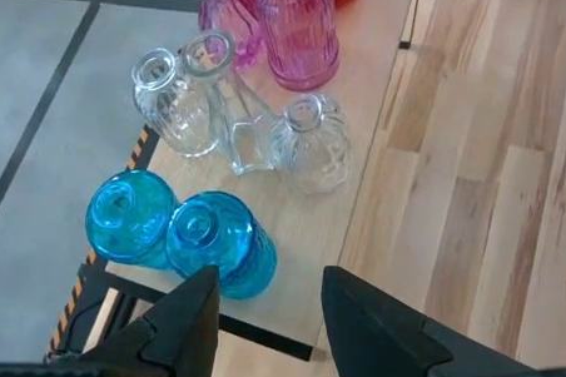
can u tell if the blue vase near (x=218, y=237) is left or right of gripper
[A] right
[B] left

[B]

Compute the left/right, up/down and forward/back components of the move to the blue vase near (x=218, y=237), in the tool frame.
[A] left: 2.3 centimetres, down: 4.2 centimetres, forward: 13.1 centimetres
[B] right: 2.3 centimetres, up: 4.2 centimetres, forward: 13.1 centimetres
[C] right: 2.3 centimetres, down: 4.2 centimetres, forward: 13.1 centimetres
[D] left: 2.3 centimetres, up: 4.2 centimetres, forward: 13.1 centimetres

[A]

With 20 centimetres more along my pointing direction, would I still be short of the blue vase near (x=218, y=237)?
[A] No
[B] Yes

[A]

